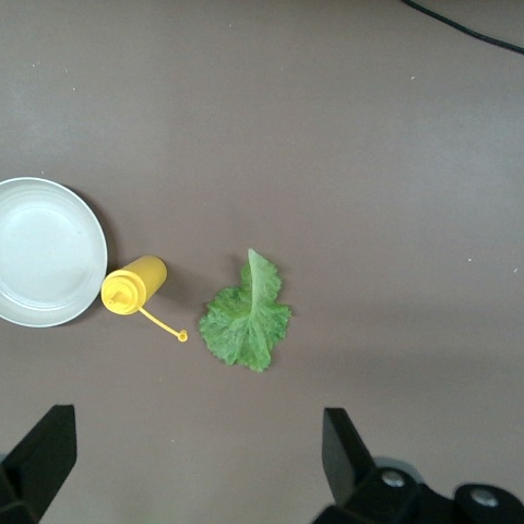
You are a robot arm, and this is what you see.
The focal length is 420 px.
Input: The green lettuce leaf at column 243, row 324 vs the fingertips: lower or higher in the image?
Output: The green lettuce leaf at column 243, row 324 is higher in the image.
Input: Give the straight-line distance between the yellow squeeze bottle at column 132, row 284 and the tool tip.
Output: I'd put it at 281 millimetres.
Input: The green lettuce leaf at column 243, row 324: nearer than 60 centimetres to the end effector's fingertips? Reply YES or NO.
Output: YES
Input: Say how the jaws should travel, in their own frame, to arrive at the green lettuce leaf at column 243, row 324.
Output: The gripper should go 32 millimetres to the right, 67 millimetres down and 394 millimetres forward.
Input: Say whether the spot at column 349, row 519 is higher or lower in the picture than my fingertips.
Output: In the picture, the spot at column 349, row 519 appears lower than the fingertips.
